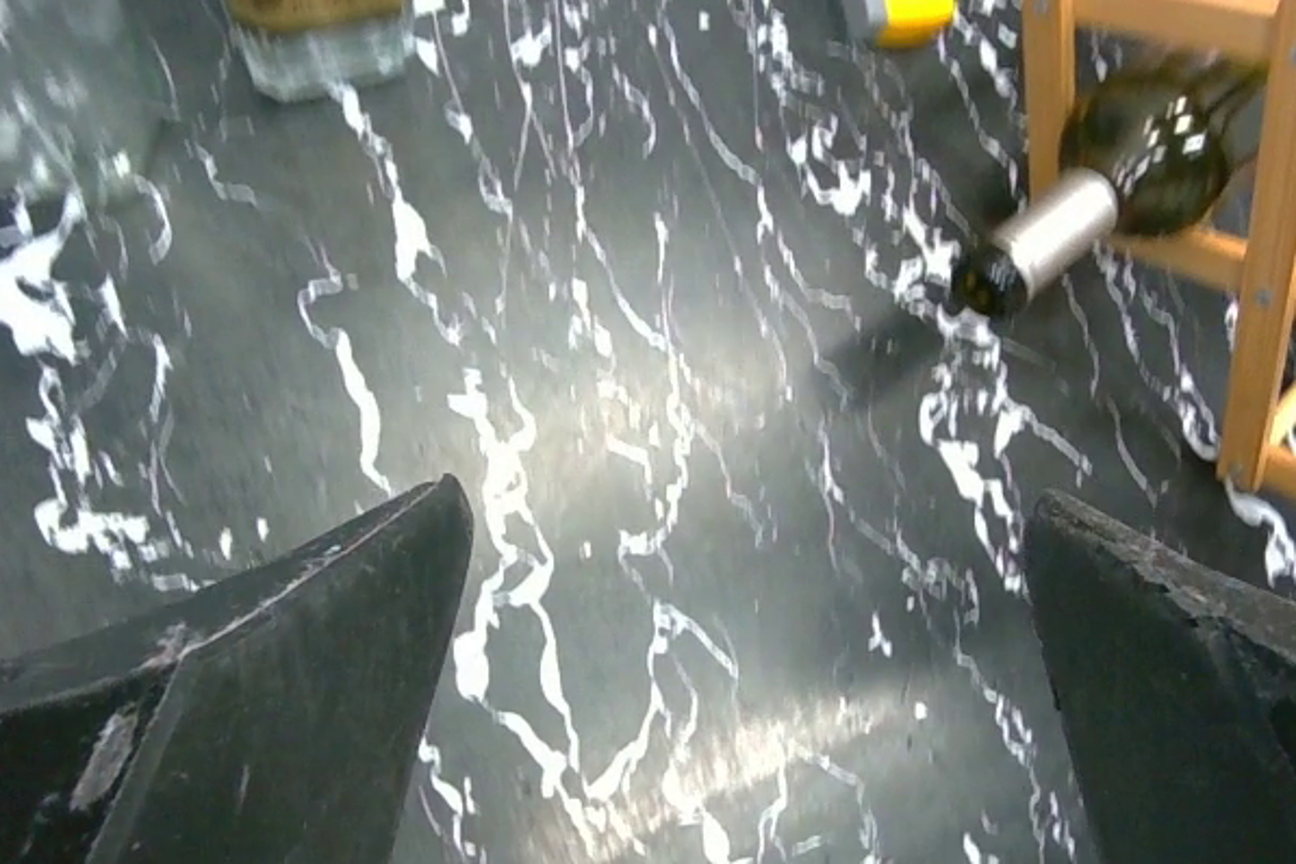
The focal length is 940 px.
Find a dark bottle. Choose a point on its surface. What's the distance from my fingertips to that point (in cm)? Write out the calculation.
Where the fingertips would meet: at (738, 498), depth: about 14.9 cm
Dark bottle: at (1145, 144), depth: about 36.6 cm
Forward = object depth - fingertip depth = 36.6 - 14.9 = 21.7 cm
Right of the fingertips: about 15.6 cm
Down from the fingertips: about -11.3 cm
Distance = sqrt(forward^2 + right^2 + down^2) = sqrt(21.7^2 + 15.6^2 + (-11.3)^2) = 29.0 cm
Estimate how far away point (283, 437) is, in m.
0.329
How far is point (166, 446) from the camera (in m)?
0.317
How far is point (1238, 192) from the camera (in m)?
0.515
